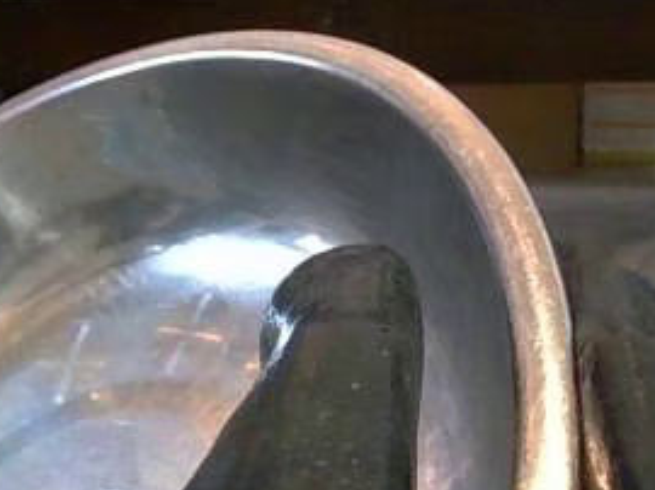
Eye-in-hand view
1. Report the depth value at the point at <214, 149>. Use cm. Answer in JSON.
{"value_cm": 16.9}
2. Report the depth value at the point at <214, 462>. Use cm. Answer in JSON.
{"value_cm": 7.0}
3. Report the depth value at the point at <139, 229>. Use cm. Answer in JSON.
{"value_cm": 18.6}
